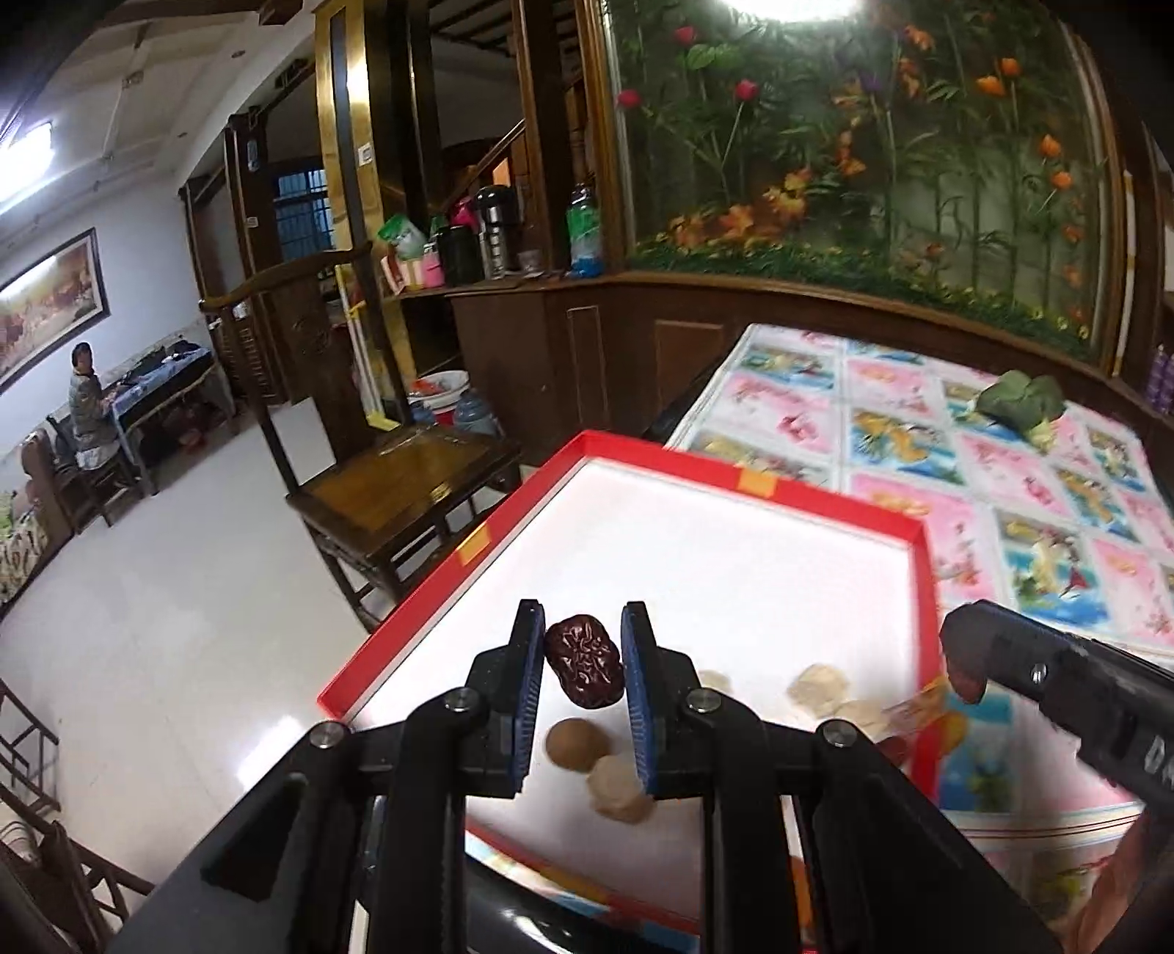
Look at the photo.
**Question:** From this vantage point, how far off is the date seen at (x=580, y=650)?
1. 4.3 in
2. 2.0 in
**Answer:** 1. 4.3 in

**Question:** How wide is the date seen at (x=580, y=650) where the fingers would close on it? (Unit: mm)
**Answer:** 17 mm

